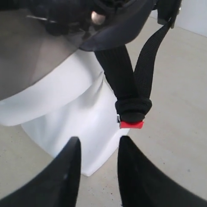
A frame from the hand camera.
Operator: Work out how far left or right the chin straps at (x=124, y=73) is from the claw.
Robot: Right 1.9 cm.
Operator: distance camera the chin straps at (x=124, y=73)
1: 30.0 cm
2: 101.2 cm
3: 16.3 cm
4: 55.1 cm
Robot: 3
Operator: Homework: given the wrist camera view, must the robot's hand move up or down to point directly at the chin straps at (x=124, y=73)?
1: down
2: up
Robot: 2
